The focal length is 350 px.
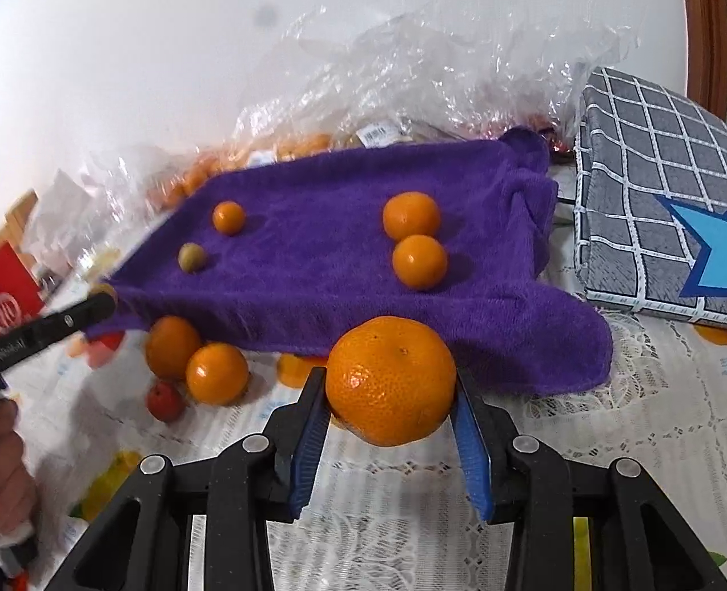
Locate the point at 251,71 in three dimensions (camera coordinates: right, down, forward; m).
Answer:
(-0.172, -0.328, 0.427)

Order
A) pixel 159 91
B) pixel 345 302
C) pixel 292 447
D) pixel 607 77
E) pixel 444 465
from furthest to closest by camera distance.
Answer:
pixel 159 91 → pixel 607 77 → pixel 345 302 → pixel 444 465 → pixel 292 447

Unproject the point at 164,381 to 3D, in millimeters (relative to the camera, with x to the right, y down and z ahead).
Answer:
(-119, 51, 182)

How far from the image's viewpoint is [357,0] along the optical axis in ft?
1.12

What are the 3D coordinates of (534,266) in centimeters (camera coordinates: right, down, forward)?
(8.3, -1.4, 15.7)

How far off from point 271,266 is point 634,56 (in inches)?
21.56

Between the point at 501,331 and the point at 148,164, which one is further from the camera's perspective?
the point at 148,164

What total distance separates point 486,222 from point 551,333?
0.398 feet

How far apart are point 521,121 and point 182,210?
14.13 inches

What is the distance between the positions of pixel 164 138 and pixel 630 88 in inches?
27.63

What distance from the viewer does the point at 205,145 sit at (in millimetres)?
518

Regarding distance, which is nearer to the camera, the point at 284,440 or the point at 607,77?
the point at 284,440

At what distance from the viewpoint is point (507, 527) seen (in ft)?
0.34

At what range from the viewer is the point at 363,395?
10.0cm

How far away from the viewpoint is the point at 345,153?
1.073 feet

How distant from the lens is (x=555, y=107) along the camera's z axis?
0.831 feet

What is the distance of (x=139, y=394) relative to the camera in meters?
0.20

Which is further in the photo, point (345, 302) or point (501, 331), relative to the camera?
point (345, 302)

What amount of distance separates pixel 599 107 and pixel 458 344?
0.27 metres

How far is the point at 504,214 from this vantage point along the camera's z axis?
0.21m

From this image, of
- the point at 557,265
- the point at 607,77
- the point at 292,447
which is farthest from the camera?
the point at 607,77

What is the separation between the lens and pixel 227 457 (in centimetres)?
7.3

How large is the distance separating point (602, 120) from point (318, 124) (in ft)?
1.07
